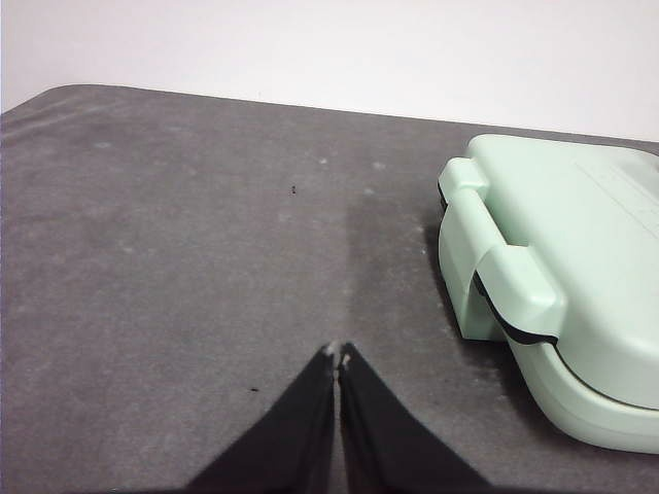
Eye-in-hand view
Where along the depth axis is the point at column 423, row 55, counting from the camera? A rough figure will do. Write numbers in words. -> sixty-six centimetres
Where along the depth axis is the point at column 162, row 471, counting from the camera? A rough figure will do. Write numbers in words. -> twenty-one centimetres
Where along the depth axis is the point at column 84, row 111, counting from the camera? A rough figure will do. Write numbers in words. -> fifty-seven centimetres
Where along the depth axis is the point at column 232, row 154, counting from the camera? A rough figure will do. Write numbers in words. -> fifty-one centimetres
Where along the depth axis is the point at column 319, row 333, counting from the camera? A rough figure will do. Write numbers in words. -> twenty-nine centimetres
